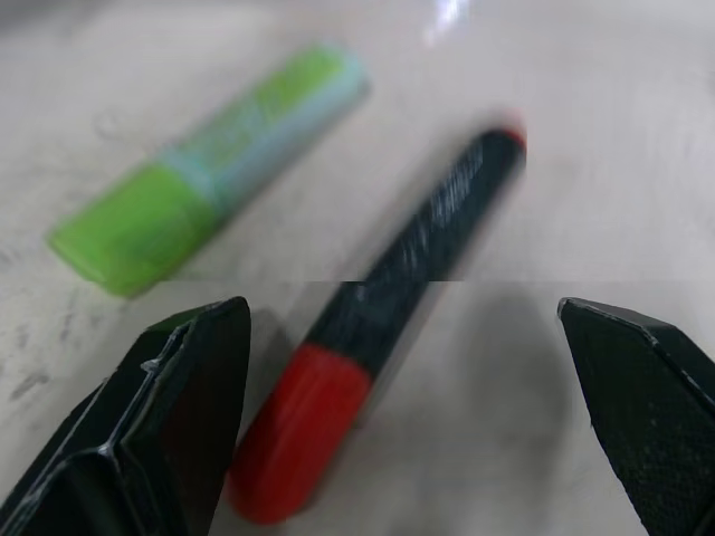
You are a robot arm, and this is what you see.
Of the pair the point at x=132, y=150 and the point at x=445, y=327, the one farther out is the point at x=132, y=150.
As the crow flies, the point at x=349, y=202 to the red marker at x=373, y=336 is 1.8 in.
The distance between the camera and the red marker at x=373, y=336 comes out to 3.8 in.
The camera sees the point at x=359, y=187 at a depth of 5.1 in.
The distance from the camera to the point at x=124, y=189 is 4.4 in.
